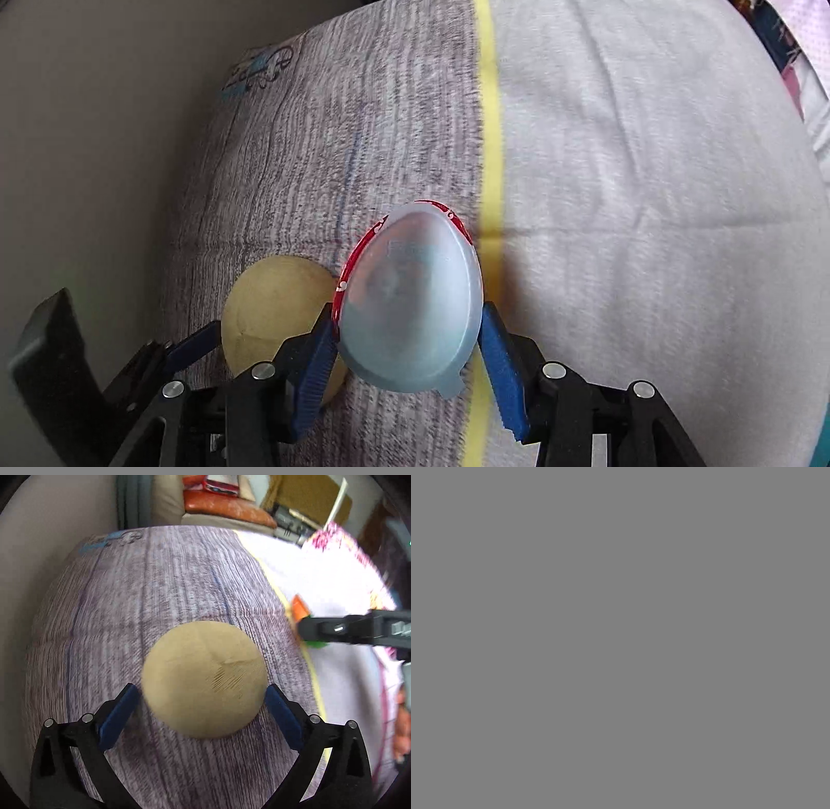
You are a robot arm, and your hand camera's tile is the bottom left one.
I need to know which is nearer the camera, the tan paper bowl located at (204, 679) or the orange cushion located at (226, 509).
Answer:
the tan paper bowl
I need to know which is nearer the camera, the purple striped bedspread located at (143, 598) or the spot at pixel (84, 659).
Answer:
the spot at pixel (84, 659)
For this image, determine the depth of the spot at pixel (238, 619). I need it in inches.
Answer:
6.4 in
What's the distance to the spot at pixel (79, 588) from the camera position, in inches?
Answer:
5.9 in
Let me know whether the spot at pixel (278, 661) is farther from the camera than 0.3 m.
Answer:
no
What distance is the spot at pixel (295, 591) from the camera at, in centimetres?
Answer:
21.0 cm
